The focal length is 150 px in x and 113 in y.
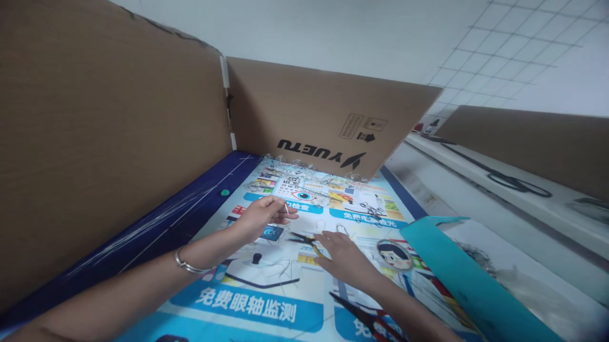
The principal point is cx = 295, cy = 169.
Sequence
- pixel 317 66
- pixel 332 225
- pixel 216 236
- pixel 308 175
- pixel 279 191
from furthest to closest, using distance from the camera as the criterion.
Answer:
pixel 317 66
pixel 308 175
pixel 279 191
pixel 332 225
pixel 216 236

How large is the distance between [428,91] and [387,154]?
0.25 meters

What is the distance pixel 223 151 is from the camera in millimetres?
656

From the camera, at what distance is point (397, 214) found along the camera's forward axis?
506 millimetres

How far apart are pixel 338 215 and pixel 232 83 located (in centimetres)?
69.5

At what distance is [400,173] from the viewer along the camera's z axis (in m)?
0.87

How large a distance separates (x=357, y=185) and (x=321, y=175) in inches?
6.38

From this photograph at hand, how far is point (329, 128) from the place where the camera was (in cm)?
54.7

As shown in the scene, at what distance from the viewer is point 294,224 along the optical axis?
39.9 centimetres

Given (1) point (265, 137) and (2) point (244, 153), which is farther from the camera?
(2) point (244, 153)

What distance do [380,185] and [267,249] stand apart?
0.57 metres

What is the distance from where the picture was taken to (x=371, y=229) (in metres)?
0.42

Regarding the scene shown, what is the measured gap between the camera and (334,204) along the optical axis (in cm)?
49.4

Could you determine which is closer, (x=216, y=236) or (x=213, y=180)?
(x=216, y=236)

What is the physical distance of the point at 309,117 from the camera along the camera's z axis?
542 millimetres

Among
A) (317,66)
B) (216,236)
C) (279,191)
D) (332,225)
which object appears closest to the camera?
(216,236)

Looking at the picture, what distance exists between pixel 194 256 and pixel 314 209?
31.9cm

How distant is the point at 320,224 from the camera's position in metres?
0.41

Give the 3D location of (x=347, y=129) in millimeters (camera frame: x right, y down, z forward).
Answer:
(185, -188, 531)

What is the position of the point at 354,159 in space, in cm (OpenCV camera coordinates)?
(23.5, -5.4, 60.0)

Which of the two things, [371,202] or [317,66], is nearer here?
[371,202]

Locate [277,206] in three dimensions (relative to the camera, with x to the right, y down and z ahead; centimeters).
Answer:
(-3.4, 9.5, 29.4)

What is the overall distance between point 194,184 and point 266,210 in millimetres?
346
